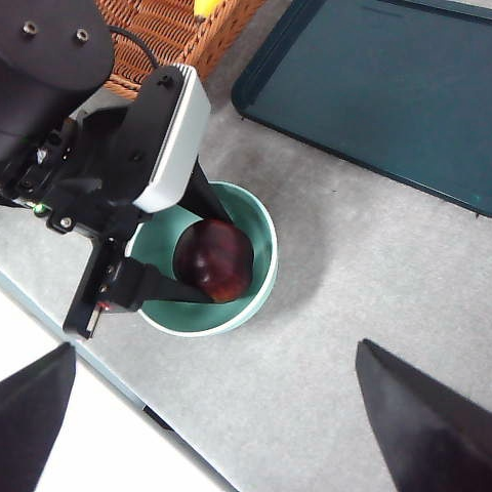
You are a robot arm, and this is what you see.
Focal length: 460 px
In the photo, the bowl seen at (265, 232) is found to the right of the gripper.
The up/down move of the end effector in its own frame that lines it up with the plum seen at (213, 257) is 0.05 meters down.
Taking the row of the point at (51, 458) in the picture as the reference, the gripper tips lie above it.
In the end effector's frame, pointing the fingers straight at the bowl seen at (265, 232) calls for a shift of 0.04 meters right and 0.04 meters down.
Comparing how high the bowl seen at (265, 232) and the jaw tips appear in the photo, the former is higher.
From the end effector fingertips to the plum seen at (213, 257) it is 0.19 meters.
